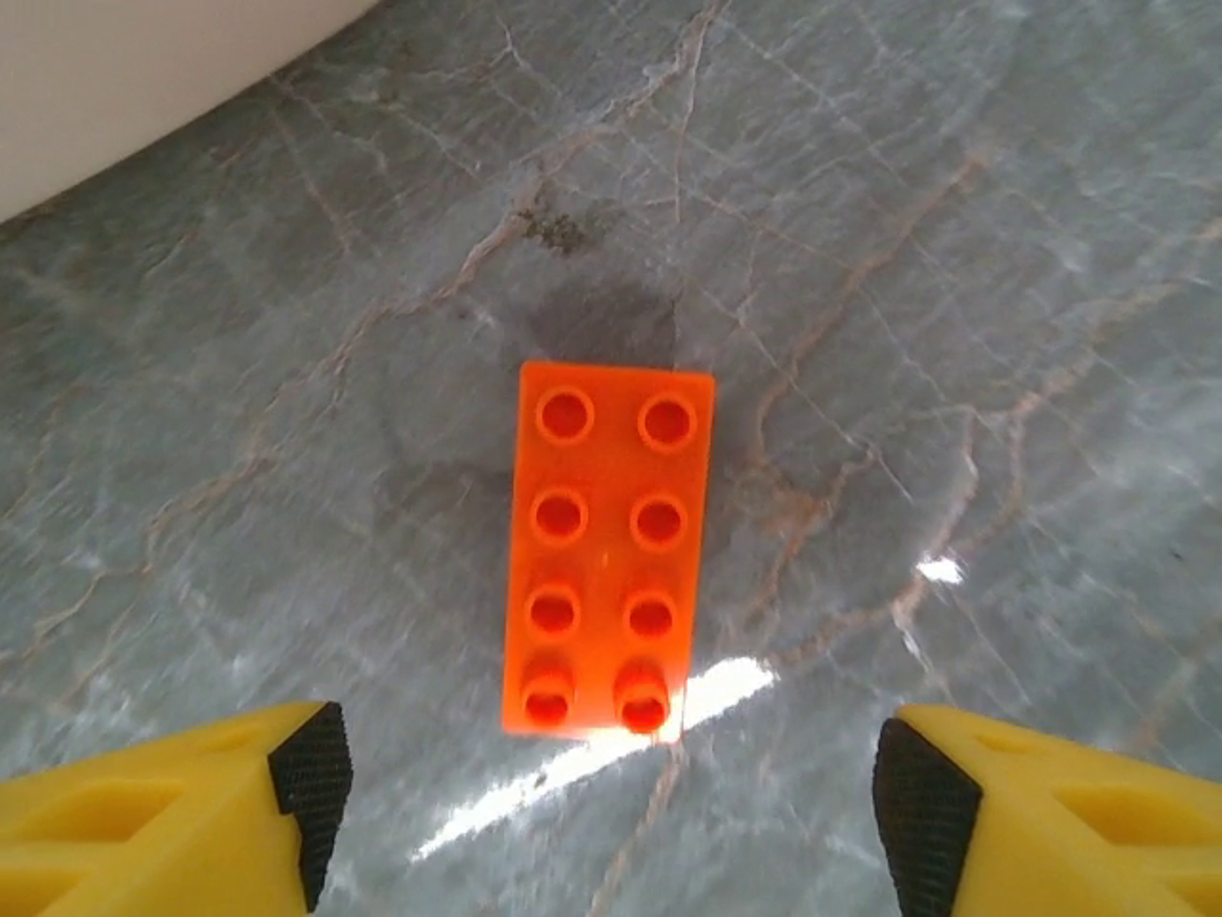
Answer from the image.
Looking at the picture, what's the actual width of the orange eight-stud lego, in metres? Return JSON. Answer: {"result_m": 0.031}
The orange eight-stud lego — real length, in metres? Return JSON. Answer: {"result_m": 0.061}
